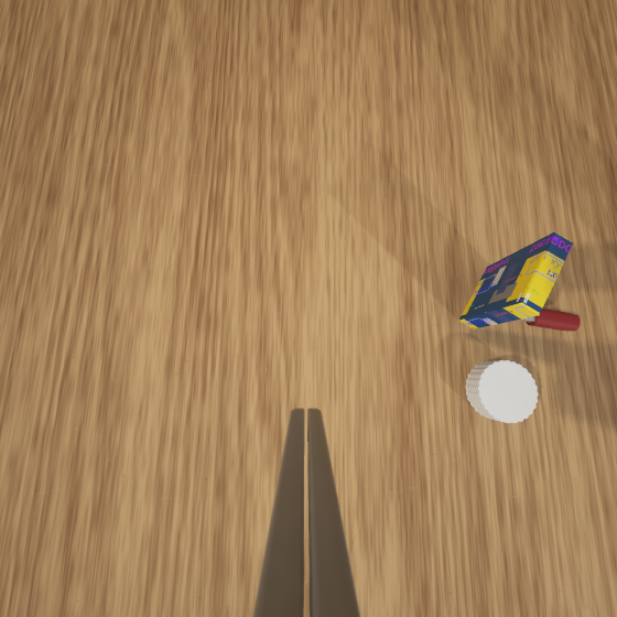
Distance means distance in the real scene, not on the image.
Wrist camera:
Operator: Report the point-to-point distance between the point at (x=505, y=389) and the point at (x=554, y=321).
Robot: 0.059 m.
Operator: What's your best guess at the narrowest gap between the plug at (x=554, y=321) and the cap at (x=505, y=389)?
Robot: 0.029 m.
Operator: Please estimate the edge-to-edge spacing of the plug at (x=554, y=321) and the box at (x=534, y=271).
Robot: 0.015 m.
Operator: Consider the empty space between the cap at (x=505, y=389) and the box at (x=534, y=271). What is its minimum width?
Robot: 0.022 m.
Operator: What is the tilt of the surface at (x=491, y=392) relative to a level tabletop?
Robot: 0°.
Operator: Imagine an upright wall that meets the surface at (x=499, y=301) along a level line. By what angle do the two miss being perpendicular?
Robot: 90°.
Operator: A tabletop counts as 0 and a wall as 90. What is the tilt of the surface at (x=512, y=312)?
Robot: 90°.
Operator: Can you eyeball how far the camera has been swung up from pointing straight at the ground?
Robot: 11°.
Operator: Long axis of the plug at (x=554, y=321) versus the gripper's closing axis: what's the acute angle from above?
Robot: 9°.
